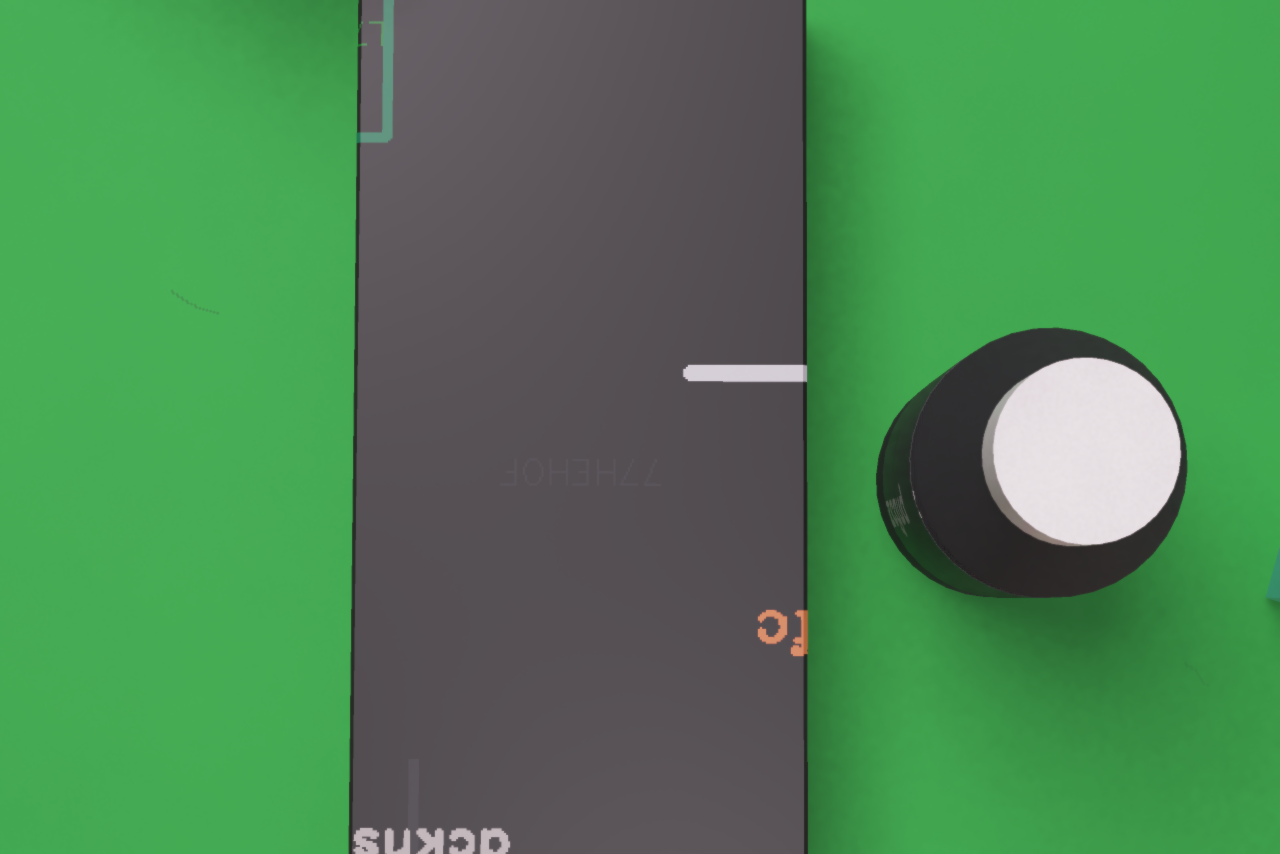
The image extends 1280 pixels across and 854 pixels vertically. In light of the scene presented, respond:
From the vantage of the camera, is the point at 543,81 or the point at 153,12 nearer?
the point at 543,81

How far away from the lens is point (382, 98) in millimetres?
456

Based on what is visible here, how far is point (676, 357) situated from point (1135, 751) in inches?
4.98

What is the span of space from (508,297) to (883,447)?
0.278 ft

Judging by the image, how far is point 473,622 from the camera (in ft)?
1.472

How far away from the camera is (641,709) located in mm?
447

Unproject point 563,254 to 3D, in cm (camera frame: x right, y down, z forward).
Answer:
(-1.5, -3.3, 45.3)

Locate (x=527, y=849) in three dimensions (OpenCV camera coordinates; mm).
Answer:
(-21, 79, 446)

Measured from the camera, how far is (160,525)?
1.598 ft

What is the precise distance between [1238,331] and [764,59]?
116 millimetres

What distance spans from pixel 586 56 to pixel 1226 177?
0.451ft

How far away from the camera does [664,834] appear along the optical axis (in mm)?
446

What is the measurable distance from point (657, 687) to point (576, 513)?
0.036 metres

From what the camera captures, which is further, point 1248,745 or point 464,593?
point 1248,745

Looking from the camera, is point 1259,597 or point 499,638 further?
point 1259,597

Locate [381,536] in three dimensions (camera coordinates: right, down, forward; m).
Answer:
(-0.049, 0.021, 0.450)

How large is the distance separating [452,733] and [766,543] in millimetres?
69

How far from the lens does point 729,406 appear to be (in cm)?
45.1

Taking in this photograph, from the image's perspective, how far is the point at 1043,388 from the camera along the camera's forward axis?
382 mm

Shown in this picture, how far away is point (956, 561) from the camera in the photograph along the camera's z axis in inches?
16.46

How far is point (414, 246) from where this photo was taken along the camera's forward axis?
454mm
